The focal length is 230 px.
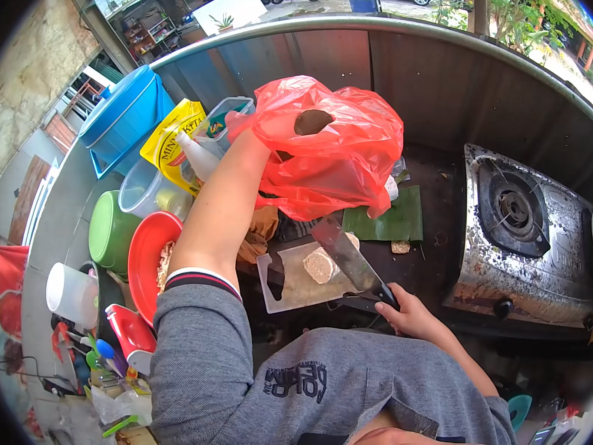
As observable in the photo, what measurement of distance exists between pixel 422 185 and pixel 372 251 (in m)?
0.238

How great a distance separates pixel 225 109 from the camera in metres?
0.579

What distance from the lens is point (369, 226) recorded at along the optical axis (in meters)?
0.511

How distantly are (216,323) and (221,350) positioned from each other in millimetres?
26

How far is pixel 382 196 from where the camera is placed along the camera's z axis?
30.6 centimetres

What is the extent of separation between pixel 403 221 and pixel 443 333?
278 millimetres

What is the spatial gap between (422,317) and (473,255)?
151 millimetres

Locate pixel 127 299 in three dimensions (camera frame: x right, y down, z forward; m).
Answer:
(-0.702, 0.308, 0.705)

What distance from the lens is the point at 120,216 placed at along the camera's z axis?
0.608 m

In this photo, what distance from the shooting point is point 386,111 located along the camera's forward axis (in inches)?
13.20

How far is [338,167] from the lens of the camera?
0.389 m

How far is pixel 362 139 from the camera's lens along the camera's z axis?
0.249m

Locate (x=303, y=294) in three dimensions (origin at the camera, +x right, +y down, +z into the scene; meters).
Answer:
(0.014, 0.161, 0.492)

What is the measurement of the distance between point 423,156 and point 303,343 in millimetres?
581

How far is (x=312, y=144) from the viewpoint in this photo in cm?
24.2

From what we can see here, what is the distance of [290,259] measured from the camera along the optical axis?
0.532 meters

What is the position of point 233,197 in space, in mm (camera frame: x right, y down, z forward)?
(-75, -29, 264)

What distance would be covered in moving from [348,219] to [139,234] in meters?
0.630
